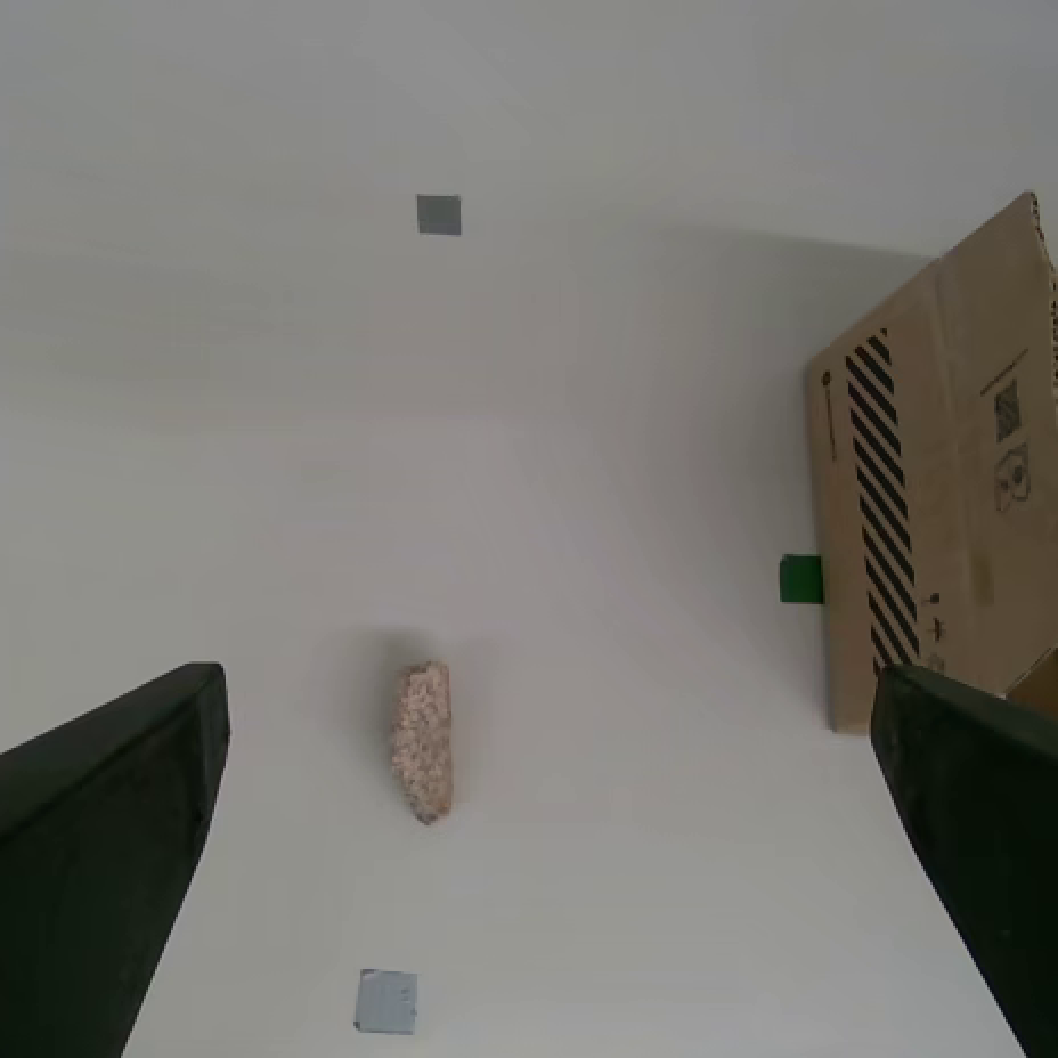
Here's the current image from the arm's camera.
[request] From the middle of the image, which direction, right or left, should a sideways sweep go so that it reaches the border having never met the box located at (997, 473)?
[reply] Left.
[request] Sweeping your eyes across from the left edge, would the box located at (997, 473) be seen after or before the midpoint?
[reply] After.
